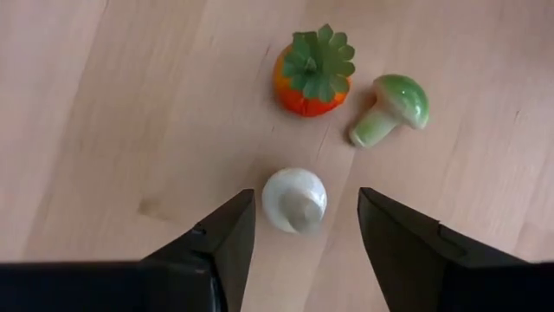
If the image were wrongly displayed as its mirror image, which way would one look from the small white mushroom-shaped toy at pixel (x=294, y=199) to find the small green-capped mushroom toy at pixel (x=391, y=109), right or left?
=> Left
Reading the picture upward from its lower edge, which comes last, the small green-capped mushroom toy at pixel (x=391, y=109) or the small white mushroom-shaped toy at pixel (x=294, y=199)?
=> The small green-capped mushroom toy
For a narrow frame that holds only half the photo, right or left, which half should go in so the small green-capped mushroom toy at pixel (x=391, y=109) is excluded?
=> Left
